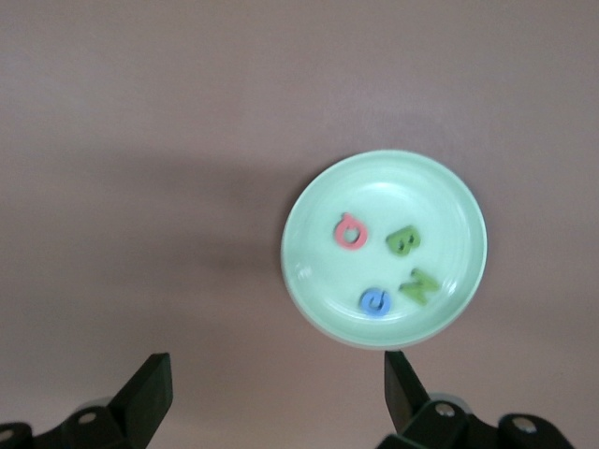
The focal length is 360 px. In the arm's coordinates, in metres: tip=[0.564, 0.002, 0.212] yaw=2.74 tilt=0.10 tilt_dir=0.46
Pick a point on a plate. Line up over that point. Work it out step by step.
Plate: pixel (384, 245)
Going straight down, the gripper lands at: (302, 245)
Gap right in the picture: about 0.085 m
Gap up in the picture: about -0.002 m
Picture right, in the arm's axes = (cos(yaw), sin(yaw)) = (cos(2.74), sin(2.74)) = (-0.920, 0.391)
Picture up, in the arm's axes = (-sin(yaw), cos(yaw)) = (-0.391, -0.920)
Move = gap right * picture right + gap up * picture up = 0.085 * (-0.920, 0.391) + (-0.002) * (-0.391, -0.920) = (-0.077, 0.035) m
Goal = tip + move = (0.564, 0.002) + (-0.077, 0.035) = (0.487, 0.037) m
Length of the move = sqrt((-0.077)^2 + 0.035^2) = 0.085 m
Lined up before the move (within 0.02 m)? 0.085 >= 0.02, so no
